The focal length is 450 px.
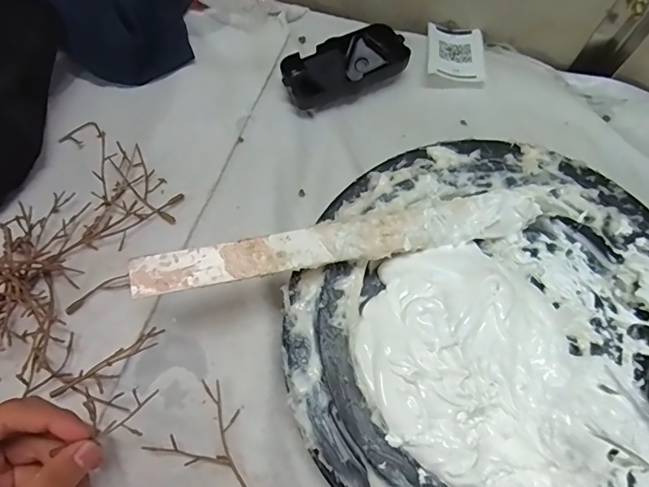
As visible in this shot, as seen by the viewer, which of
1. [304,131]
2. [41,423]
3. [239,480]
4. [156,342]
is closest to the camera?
[41,423]

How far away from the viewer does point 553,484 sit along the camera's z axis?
24.5 cm

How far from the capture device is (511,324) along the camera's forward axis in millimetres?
280

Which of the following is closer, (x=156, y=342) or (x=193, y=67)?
(x=156, y=342)

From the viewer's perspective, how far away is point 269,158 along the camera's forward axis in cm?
37.7

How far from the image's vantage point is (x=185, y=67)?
1.346 ft

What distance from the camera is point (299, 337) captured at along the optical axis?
28.5 cm

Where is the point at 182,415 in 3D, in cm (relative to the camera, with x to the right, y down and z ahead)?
(-9.7, 11.7, 30.7)

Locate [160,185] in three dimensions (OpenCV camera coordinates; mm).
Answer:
(-134, -47, 369)

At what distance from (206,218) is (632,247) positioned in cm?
30.8

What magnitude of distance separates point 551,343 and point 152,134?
34.4 cm

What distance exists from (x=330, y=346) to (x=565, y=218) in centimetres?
19.4

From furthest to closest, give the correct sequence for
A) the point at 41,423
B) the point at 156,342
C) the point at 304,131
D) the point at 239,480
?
1. the point at 304,131
2. the point at 156,342
3. the point at 239,480
4. the point at 41,423

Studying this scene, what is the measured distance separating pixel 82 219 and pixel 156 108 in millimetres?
116

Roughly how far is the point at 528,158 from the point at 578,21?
0.521 ft

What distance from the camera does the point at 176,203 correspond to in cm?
36.2

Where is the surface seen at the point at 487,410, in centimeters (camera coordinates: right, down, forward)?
(9.5, 9.7, 26.3)

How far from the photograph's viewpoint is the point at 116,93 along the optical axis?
0.409m

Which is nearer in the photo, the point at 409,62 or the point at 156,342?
the point at 156,342

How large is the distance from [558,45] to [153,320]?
0.422m

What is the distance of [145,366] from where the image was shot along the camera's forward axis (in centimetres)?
31.9

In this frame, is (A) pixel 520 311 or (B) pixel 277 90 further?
(B) pixel 277 90

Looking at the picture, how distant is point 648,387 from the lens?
0.927 feet
